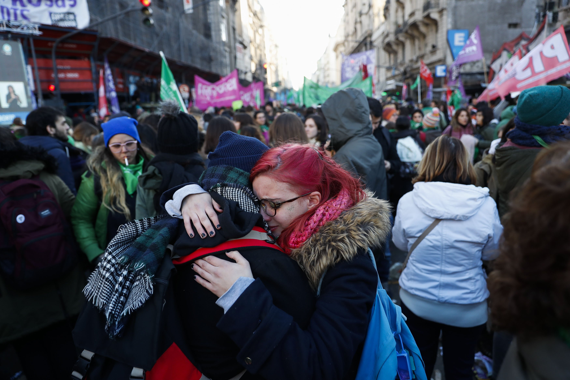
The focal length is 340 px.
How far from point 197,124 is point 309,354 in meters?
2.34

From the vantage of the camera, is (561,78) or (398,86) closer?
(561,78)

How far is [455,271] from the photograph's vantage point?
2.23m

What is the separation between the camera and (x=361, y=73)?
877cm

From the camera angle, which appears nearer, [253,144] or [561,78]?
[253,144]

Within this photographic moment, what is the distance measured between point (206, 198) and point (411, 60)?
3660 cm

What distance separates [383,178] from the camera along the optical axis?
351 centimetres

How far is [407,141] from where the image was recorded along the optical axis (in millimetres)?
5020

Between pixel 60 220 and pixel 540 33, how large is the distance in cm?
1060

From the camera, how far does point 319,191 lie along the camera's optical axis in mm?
1452

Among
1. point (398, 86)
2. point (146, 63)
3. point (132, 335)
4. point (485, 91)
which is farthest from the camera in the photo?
point (398, 86)

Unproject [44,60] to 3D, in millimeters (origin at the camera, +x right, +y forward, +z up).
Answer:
(-9462, 13297, 5098)

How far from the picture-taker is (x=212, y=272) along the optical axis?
112 centimetres

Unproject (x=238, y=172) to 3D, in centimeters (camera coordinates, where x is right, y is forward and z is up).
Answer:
(-19, 138, 7)

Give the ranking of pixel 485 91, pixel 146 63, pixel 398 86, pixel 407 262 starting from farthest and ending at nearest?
1. pixel 398 86
2. pixel 146 63
3. pixel 485 91
4. pixel 407 262

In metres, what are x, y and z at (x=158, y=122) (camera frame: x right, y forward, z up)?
(-1.87, 4.98, 1.00)

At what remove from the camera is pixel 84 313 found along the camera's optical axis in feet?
3.89

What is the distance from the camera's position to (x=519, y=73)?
16.3ft

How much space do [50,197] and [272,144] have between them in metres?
1.89

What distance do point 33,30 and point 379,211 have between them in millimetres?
13759

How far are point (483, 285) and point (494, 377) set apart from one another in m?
0.93

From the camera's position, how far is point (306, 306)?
1.20 m

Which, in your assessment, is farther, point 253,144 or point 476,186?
point 476,186
